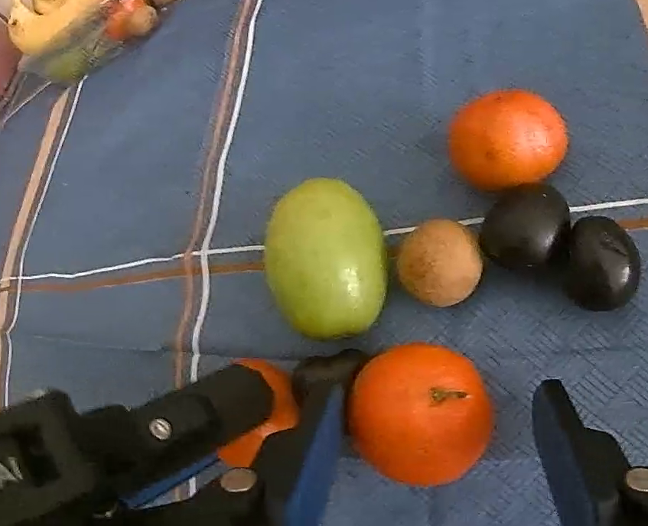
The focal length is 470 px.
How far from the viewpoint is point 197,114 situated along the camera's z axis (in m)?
0.242

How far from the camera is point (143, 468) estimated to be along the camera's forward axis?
88 millimetres

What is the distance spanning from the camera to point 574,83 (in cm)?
14.3

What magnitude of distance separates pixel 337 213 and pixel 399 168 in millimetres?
43

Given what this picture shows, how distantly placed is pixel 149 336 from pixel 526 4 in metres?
0.220

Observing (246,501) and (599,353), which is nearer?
(246,501)

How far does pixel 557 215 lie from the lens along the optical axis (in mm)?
117

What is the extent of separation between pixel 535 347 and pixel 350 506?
7.9 centimetres

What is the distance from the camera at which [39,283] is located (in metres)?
0.279

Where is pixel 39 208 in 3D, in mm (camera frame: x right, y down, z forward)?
(-224, -41, 314)

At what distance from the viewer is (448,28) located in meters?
0.177

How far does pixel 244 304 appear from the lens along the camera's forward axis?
7.23 inches

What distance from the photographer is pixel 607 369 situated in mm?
114

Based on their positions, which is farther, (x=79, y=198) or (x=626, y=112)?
(x=79, y=198)

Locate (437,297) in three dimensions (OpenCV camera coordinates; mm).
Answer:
(33, 10, 134)

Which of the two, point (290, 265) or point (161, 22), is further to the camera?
point (161, 22)

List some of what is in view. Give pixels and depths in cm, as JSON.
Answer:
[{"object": "brown kiwi", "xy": [438, 261], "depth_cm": 13.0}]

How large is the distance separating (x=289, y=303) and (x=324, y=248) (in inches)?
0.81
